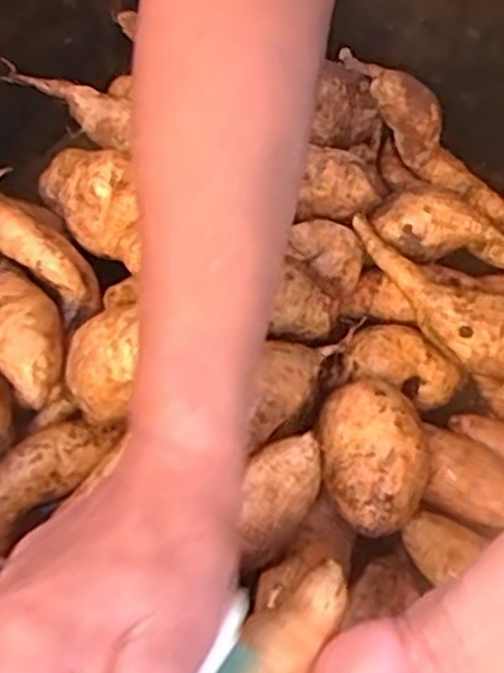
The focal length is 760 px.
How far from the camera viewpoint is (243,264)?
0.283 m

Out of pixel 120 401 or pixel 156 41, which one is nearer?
pixel 156 41

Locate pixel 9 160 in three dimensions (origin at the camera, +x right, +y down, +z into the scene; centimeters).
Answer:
(-18.1, -13.2, 54.8)

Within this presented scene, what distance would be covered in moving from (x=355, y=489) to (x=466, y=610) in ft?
0.362

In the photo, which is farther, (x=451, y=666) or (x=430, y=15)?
(x=430, y=15)

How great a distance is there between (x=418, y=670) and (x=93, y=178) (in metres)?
0.320

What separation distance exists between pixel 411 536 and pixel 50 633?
0.709 ft

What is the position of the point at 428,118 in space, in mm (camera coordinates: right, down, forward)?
(122, -151, 507)

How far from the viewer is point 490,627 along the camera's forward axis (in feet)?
0.889

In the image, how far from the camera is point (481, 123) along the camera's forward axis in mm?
503

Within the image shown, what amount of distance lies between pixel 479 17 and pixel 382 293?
0.627 feet

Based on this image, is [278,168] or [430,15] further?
[430,15]

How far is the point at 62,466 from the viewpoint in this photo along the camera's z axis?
1.379ft

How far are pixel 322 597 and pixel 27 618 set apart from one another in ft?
0.403

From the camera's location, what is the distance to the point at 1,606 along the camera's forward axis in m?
0.250

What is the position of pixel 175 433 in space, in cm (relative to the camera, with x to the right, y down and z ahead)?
(-2.6, 3.1, 26.8)

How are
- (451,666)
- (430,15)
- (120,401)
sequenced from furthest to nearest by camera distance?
1. (430,15)
2. (120,401)
3. (451,666)

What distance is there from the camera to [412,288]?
1.448ft

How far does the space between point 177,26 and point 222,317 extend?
0.115 metres

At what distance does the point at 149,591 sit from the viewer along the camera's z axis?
24.7 cm

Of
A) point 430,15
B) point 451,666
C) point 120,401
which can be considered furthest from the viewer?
point 430,15

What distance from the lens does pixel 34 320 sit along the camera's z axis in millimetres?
401

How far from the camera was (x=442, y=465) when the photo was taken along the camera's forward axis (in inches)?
16.77
